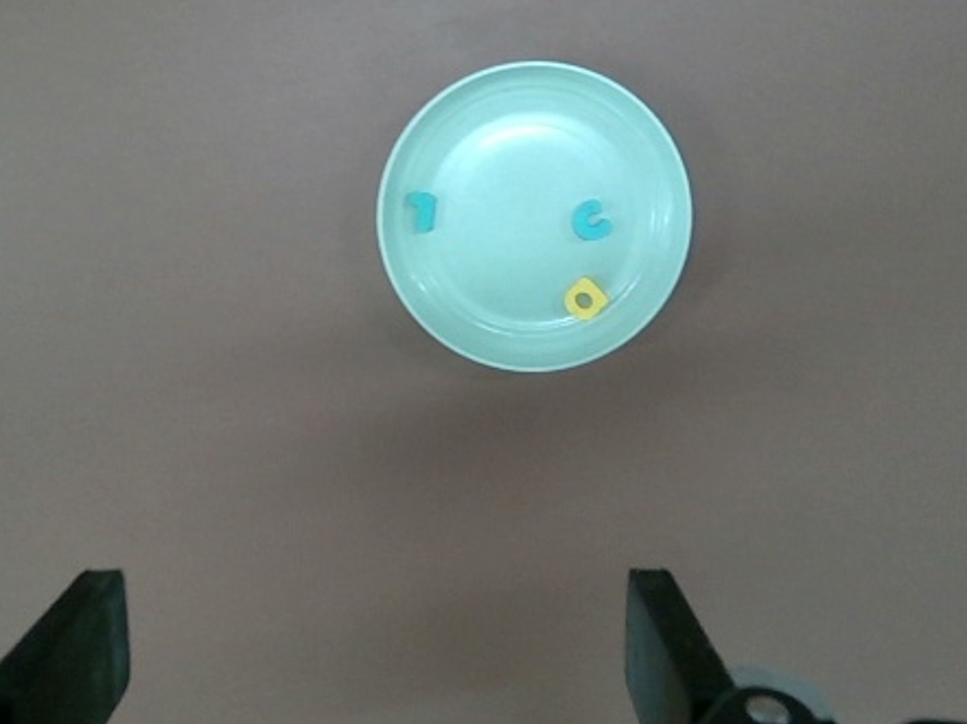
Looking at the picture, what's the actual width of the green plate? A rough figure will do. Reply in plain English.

I'd estimate 20 cm.

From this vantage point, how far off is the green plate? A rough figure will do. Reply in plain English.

The depth is 56 cm.

